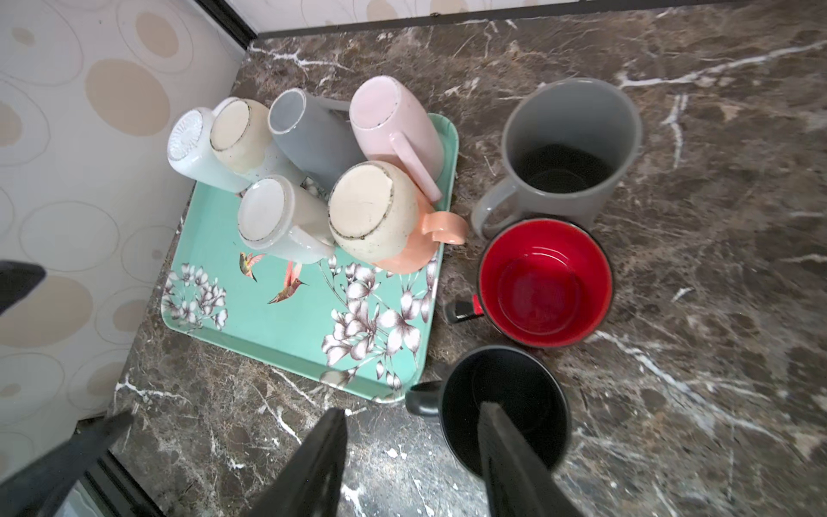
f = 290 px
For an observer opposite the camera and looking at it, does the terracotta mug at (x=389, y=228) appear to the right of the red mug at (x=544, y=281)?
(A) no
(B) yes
B
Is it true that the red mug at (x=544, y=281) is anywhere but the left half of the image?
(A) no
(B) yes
B
